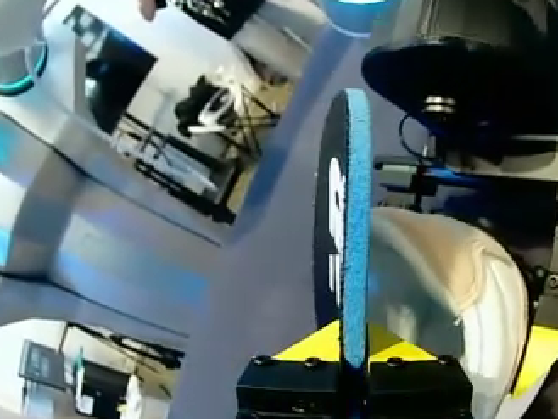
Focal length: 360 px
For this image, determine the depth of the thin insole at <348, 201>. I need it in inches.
3.4 inches.
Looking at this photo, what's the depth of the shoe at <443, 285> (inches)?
3.8 inches.
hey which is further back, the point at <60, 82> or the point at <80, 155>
The point at <80, 155>.
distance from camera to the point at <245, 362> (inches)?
13.0 inches.
